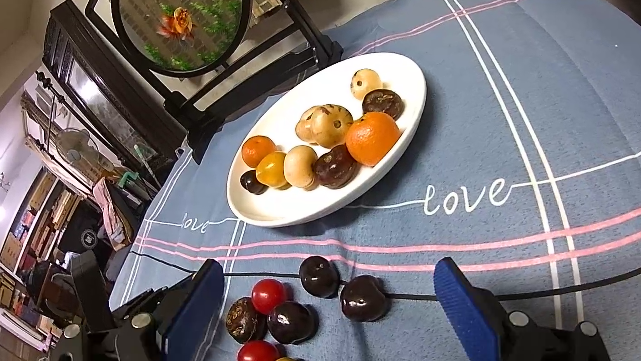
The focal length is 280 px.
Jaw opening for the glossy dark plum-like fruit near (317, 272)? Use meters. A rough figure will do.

around 0.03 m

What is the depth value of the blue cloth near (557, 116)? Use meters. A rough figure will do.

around 0.16 m

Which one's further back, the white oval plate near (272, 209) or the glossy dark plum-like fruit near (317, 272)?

the white oval plate

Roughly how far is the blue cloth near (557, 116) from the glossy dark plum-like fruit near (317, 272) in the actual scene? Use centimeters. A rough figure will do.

around 22 cm

